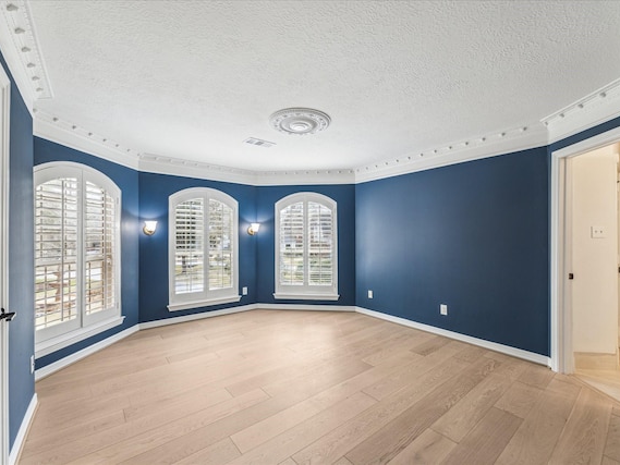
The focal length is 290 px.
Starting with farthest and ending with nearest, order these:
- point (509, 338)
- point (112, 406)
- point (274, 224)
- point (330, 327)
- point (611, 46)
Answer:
point (274, 224)
point (330, 327)
point (509, 338)
point (112, 406)
point (611, 46)

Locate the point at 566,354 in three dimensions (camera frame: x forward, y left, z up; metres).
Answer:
(2.95, -2.52, -1.20)

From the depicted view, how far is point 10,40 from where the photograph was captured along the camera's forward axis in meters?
1.65

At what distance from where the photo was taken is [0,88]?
1597 millimetres

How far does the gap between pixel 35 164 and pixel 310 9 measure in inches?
116

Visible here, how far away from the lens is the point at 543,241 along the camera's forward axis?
10.4 feet

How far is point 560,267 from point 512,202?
0.83m

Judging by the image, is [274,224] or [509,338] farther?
[274,224]

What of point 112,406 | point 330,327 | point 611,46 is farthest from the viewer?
point 330,327

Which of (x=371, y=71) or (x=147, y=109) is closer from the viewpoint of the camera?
(x=371, y=71)

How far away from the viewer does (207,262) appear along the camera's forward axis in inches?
191

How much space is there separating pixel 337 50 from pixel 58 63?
74.9 inches

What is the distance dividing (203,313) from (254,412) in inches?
112

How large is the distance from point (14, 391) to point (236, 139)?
291 cm

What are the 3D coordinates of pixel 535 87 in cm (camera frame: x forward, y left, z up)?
(237, -178, 115)

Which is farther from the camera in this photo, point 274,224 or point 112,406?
point 274,224

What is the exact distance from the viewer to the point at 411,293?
4423 millimetres

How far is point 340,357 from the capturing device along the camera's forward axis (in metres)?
3.30

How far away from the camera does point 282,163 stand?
4716 millimetres

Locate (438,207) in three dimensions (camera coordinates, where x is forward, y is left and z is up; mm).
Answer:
(4094, -1768, 347)

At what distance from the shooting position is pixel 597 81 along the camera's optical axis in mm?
2273

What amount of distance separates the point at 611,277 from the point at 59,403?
5.57 meters

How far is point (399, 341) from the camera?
3834 millimetres
